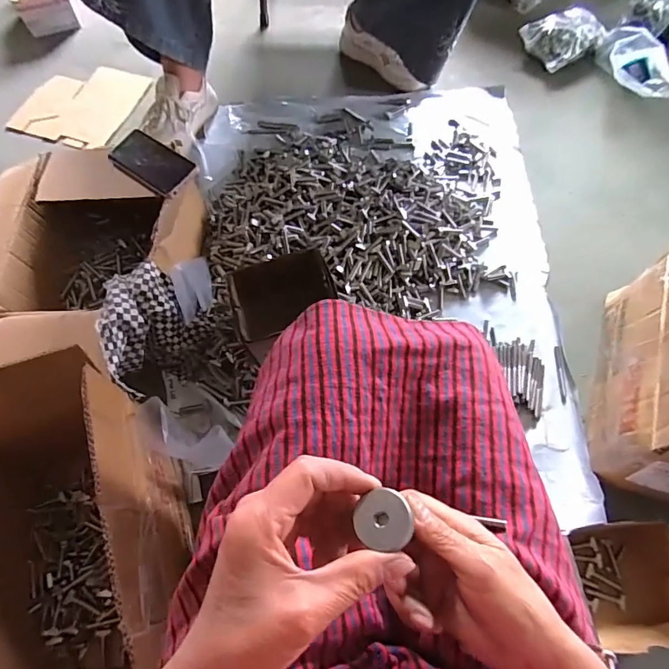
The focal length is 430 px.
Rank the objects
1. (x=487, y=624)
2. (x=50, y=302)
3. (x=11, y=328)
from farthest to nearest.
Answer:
(x=50, y=302) → (x=11, y=328) → (x=487, y=624)

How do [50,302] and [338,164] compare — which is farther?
[338,164]

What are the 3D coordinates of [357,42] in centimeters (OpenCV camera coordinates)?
(5.4, -69.2, 109.5)

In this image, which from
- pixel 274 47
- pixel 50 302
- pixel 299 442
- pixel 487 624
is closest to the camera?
pixel 487 624

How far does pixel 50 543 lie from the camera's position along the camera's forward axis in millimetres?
619

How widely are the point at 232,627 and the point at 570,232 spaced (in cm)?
94.1

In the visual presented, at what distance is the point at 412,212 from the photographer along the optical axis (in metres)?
0.850

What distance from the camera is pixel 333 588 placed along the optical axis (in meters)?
0.193

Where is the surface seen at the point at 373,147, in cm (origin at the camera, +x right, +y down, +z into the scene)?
(8.8, -41.6, 101.1)

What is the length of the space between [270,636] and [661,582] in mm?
675

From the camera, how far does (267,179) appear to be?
2.966 feet

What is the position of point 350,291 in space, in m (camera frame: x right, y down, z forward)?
(0.027, -0.072, 0.759)

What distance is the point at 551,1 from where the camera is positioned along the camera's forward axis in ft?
4.110

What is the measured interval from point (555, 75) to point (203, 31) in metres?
0.826

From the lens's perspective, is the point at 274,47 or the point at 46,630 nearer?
the point at 46,630

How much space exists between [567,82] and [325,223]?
78.2cm

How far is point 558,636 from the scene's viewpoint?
238 mm

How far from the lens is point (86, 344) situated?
661 millimetres

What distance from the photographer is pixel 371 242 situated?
0.792m

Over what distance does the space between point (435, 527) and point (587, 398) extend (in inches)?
23.23

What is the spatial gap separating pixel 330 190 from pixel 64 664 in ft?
2.856

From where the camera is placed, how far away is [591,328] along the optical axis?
810mm

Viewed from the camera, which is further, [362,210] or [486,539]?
[362,210]
